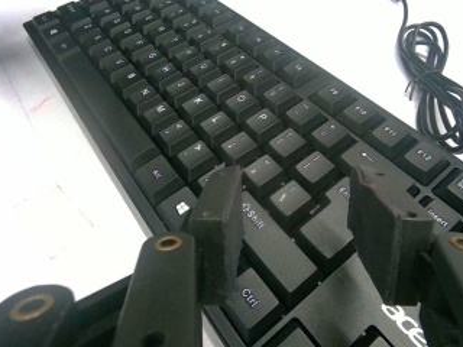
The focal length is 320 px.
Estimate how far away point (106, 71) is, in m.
0.20
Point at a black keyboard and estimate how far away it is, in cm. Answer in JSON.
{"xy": [197, 97], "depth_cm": 17.3}
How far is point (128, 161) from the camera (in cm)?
15.4
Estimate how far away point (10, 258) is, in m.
0.15
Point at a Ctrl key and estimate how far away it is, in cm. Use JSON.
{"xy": [252, 308], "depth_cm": 11.1}
